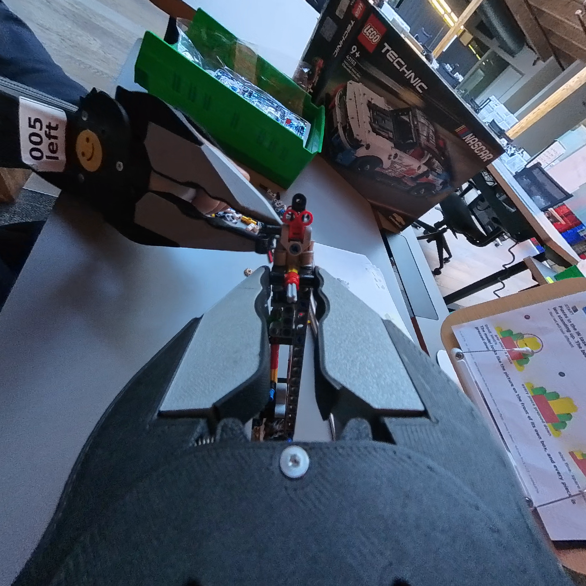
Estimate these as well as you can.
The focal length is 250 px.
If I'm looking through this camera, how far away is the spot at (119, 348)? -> 9.2 inches
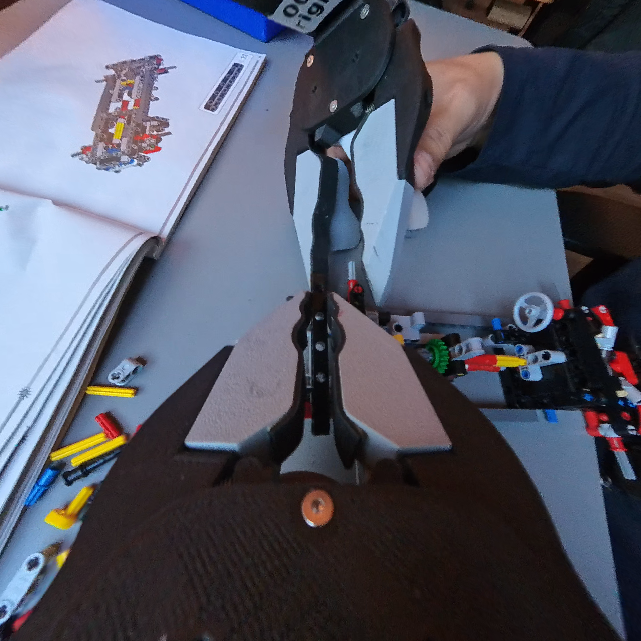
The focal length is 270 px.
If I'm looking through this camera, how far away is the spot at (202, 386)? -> 3.1 inches
